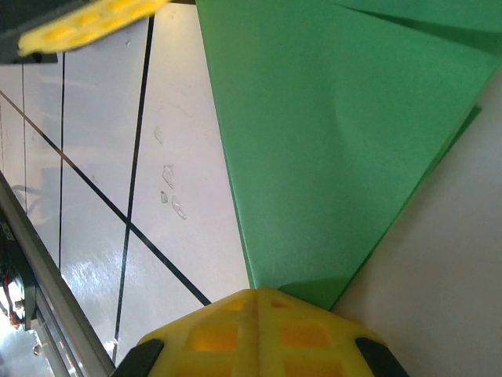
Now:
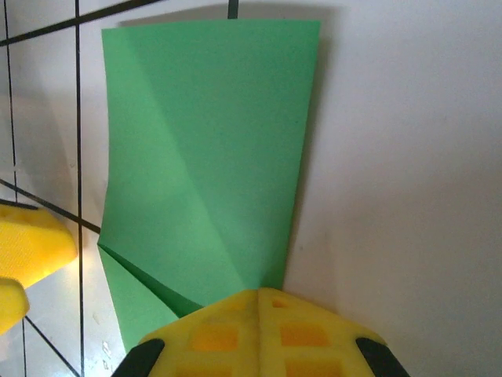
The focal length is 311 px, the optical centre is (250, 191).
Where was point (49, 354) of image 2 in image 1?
[88, 197]
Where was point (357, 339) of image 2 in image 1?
on the gripper
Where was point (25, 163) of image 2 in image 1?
out of view
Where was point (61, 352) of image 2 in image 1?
[104, 192]
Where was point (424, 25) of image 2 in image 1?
out of view
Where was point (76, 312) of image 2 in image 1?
[130, 136]
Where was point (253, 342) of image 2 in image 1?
on the gripper
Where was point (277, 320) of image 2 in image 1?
on the gripper
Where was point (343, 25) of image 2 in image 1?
out of view
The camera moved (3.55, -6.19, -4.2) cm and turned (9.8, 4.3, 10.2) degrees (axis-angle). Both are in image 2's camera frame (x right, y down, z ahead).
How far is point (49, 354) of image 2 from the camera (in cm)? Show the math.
In image 1: (88, 197)
Lens distortion: small
Without the rotation = (88, 197) rotated by (-9.8, -4.3, -10.2) degrees = (61, 285)
Disparity in y = 285 - 354 = -69 px
Pixels from centre = 285 - 191 = 94 px
Depth = (focal length * move down - pixels from centre * move ahead) / disparity = (311 * (-6.19) - 94 * (-4.2)) / (-69) = (-1925.09 - (-394.8)) / (-69) = -1530.29 / (-69) = 22.2 cm
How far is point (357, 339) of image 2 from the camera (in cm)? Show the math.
In image 1: it moves with the camera, so can't triangulate
Depth: about 6.2 cm
